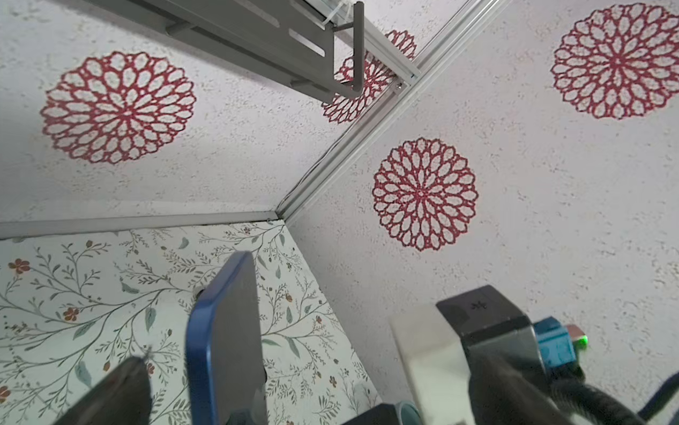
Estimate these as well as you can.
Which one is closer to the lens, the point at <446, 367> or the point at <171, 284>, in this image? the point at <446, 367>
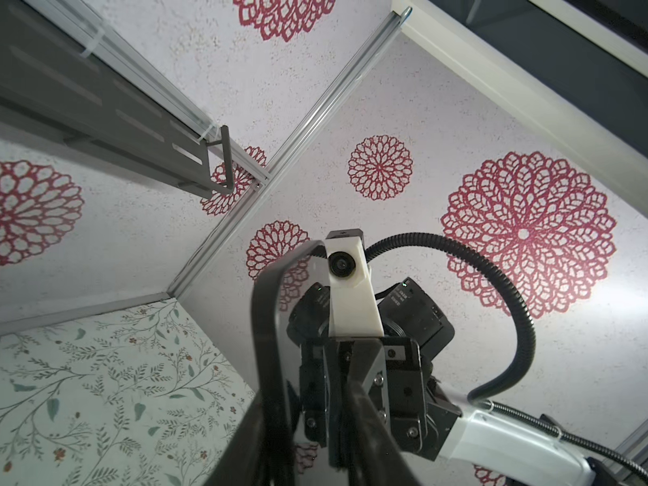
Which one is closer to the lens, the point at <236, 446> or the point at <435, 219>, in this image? the point at <236, 446>
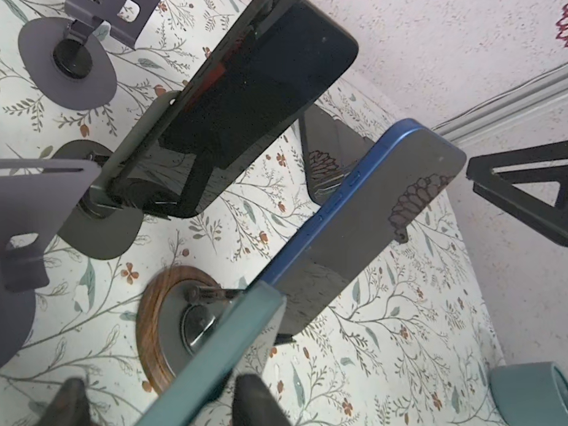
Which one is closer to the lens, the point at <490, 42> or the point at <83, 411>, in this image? the point at <83, 411>
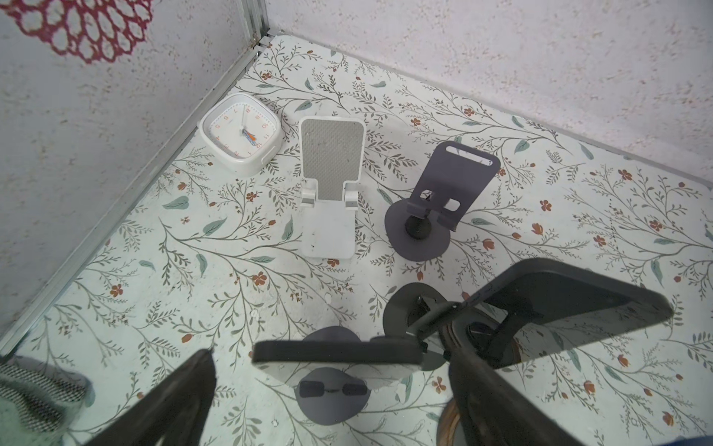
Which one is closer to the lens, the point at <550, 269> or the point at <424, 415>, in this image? the point at <550, 269>
